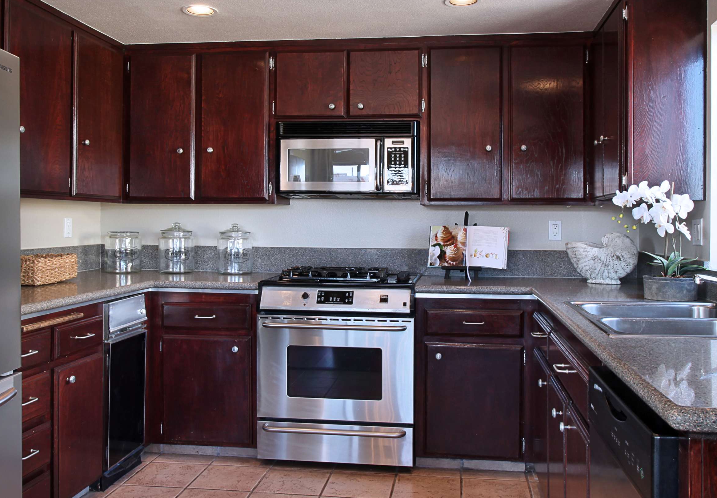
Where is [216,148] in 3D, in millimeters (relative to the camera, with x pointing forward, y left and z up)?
(3820, 792, 565)

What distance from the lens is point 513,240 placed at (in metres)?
3.90

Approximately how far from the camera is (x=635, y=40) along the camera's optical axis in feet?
9.24

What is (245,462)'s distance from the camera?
138 inches

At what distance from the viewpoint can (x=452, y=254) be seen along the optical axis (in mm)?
3727

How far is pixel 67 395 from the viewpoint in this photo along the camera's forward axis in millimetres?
2771

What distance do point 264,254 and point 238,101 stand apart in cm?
92

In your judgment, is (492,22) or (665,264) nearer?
(665,264)

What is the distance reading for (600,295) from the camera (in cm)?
287

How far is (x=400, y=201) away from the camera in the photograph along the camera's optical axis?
4.00m

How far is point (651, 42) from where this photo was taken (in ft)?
9.21

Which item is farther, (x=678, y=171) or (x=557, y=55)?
(x=557, y=55)

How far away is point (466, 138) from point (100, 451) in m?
2.33

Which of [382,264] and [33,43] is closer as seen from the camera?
[33,43]

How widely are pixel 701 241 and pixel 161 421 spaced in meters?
2.67

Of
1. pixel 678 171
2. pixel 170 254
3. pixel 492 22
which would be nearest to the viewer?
pixel 678 171

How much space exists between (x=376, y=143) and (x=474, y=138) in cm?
52

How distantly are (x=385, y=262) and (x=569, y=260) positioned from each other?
1.03 metres

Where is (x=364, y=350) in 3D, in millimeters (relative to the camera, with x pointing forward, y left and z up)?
(3340, -30, -489)

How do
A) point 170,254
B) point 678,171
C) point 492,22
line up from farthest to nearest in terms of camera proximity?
point 170,254
point 492,22
point 678,171

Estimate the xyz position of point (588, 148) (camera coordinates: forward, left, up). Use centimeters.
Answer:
(352, -118, 52)

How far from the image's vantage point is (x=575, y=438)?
209 centimetres

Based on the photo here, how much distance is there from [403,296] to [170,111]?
172 cm
